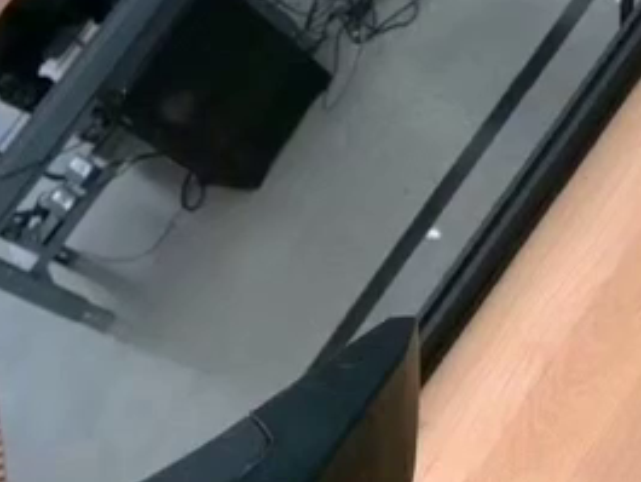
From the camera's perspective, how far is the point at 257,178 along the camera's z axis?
2825 mm

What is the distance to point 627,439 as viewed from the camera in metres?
0.343

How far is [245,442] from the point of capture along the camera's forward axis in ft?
0.240

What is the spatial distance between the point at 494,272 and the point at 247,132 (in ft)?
7.736

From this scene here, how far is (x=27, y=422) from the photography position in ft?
10.437

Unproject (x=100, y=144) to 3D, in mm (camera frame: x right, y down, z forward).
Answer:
(-785, -360, 3106)

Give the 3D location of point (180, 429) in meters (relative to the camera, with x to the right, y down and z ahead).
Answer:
(-0.392, 0.550, 2.434)

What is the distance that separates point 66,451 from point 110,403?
221 mm

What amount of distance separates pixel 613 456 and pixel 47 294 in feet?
9.530

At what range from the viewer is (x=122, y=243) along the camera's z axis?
11.183 ft

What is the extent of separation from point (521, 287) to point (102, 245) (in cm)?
322.7

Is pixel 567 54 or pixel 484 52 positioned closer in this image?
pixel 567 54

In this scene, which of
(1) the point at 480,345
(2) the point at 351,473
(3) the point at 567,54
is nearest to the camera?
(2) the point at 351,473

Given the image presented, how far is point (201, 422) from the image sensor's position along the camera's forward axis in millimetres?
2382

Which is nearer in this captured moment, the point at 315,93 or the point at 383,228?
the point at 383,228

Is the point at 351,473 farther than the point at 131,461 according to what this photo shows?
No

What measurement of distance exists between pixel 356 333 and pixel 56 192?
163.0cm

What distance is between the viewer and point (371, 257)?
2194mm

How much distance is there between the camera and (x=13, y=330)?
3.727 m

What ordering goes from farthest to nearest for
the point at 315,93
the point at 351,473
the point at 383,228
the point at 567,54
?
the point at 315,93 → the point at 383,228 → the point at 567,54 → the point at 351,473

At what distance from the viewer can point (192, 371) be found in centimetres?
255.4

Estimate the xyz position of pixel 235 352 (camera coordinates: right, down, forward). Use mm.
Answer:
(-236, 328, 2433)

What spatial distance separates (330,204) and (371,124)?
299mm
